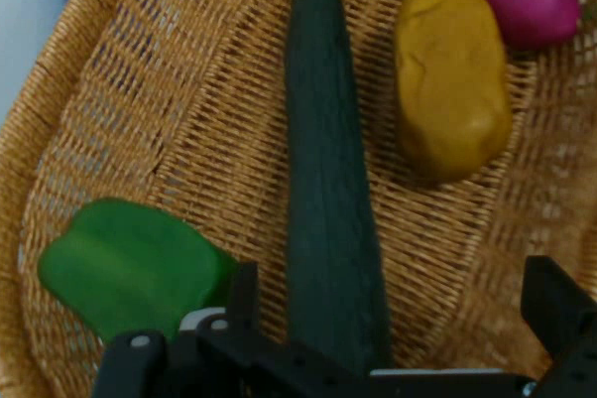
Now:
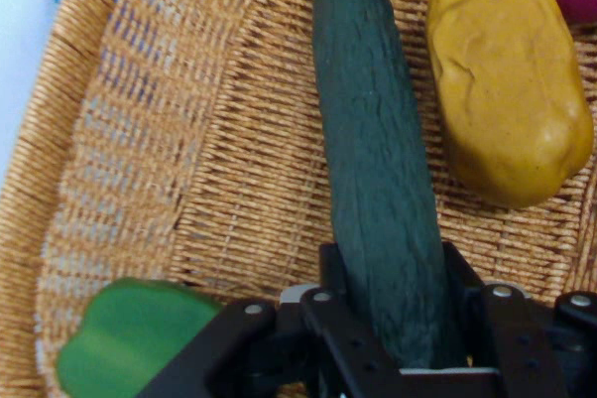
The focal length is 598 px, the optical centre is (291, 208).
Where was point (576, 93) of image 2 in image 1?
[502, 93]
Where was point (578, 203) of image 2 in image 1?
[495, 190]
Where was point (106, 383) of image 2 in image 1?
[86, 277]
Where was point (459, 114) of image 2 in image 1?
[411, 98]
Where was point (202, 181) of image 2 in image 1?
[185, 134]
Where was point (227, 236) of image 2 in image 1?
[200, 184]
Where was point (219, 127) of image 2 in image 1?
[207, 91]
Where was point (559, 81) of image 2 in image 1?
[490, 83]
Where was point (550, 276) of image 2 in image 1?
[467, 245]
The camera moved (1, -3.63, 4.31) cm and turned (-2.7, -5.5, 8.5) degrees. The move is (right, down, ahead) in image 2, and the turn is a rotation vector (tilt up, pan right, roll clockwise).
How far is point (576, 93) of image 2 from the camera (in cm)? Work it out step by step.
In image 1: (502, 93)
Lens distortion: small
With the camera's turn undone = (502, 93) rotated by (2.7, 5.5, -8.5) degrees = (549, 23)
Parallax in y = 23 - 93 = -70 px
Pixels from centre = 23 - 208 = -185 px
Depth = (focal length * move down - pixels from centre * move ahead) / parallax = (598 * (-3.63) - (-185) * 4.31) / (-70) = (-2170.74 - (-797.35)) / (-70) = -1373.39 / (-70) = 19.6 cm
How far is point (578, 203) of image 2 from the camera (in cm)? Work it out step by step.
In image 1: (495, 190)
Lens distortion: small
With the camera's turn undone = (495, 190) rotated by (2.7, 5.5, -8.5) degrees = (555, 125)
Parallax in y = 125 - 203 = -78 px
Pixels from centre = 125 - 208 = -83 px
Depth = (focal length * move down - pixels from centre * move ahead) / parallax = (598 * (-3.63) - (-83) * 4.31) / (-78) = (-2170.74 - (-357.73)) / (-78) = -1813.01 / (-78) = 23.2 cm
